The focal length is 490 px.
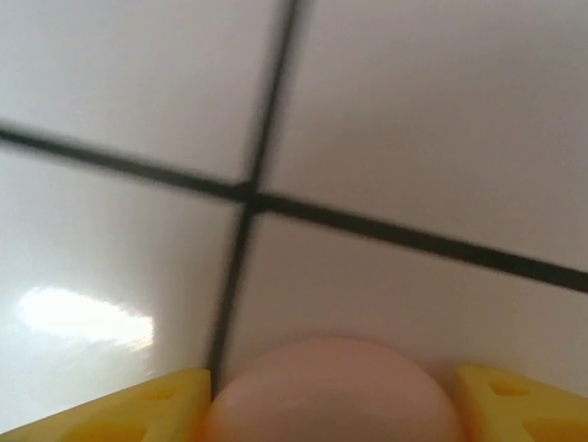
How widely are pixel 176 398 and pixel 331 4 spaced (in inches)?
2.68

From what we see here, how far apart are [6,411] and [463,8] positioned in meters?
0.116

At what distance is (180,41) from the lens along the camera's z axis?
82 millimetres

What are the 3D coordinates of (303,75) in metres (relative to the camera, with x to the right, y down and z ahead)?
(0.002, -0.024, 0.081)

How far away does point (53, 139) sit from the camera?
8.8 centimetres

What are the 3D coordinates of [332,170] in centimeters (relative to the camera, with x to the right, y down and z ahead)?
(0.7, -0.9, 8.5)

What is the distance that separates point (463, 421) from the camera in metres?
0.082

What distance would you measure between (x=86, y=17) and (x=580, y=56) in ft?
0.270

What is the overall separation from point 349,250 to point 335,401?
0.026 metres

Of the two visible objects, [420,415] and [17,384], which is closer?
[420,415]

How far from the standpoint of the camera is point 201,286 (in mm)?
92

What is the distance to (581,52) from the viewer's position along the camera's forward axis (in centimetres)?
7.6

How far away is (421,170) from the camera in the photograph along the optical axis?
0.274 ft

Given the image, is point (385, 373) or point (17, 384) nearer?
point (385, 373)

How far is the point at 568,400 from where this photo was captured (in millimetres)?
72

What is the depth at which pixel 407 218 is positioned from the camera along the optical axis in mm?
86

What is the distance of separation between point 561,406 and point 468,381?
0.049ft

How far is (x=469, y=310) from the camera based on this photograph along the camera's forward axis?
8.9cm

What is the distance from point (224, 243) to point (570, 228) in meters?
0.062

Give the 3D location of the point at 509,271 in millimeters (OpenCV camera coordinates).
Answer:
(39, 9, 87)
